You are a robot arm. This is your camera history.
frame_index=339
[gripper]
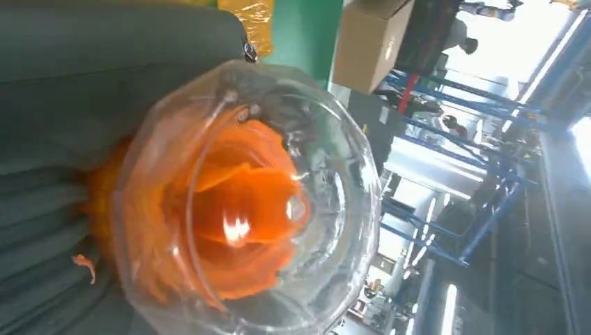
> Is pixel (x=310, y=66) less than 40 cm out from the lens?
No
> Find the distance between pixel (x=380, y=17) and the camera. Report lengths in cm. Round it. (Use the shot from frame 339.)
70 cm
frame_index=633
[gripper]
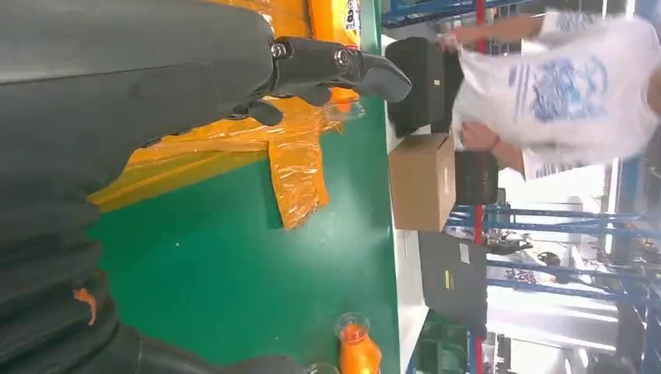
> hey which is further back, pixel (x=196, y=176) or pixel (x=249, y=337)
Pixel (x=249, y=337)
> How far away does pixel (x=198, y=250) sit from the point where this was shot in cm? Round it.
33 cm
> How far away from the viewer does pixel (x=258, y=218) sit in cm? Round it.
40 cm
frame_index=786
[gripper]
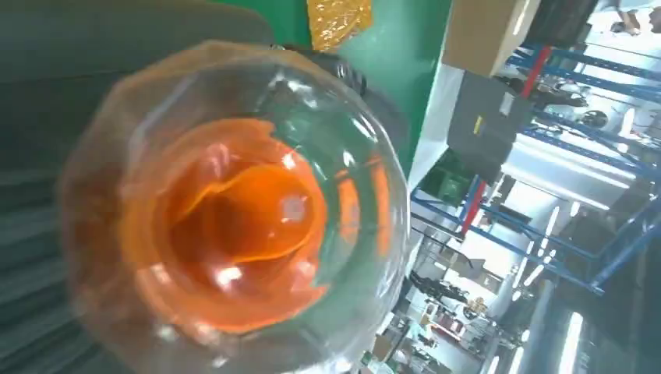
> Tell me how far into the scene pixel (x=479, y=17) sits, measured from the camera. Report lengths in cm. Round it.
66 cm
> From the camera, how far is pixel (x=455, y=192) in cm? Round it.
239 cm
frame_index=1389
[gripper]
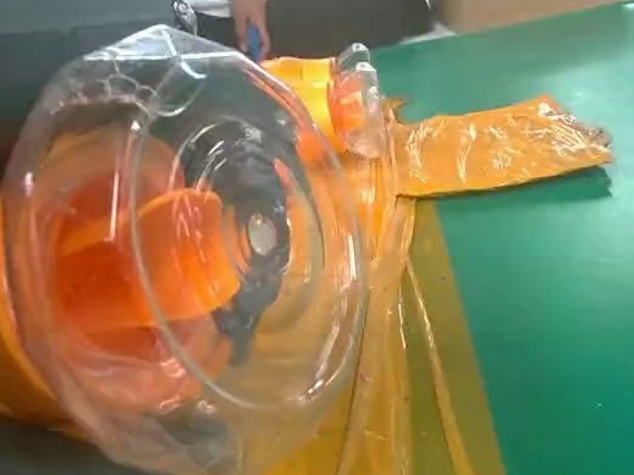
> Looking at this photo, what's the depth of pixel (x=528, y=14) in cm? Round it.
67 cm
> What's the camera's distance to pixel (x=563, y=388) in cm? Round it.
19 cm
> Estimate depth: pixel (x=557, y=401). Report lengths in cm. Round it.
19 cm
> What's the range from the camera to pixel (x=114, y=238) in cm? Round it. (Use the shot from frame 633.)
26 cm
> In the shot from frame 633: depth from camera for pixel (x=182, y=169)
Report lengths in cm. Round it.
31 cm
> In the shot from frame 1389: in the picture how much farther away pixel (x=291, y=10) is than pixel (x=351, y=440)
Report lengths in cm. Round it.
56 cm
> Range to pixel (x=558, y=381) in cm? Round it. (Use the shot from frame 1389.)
19 cm
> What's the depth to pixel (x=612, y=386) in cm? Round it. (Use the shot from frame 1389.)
19 cm
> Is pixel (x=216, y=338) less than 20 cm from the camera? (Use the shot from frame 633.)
No
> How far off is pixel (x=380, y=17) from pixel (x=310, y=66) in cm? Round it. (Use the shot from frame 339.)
21 cm
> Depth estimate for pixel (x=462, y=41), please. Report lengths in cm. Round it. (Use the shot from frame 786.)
70 cm
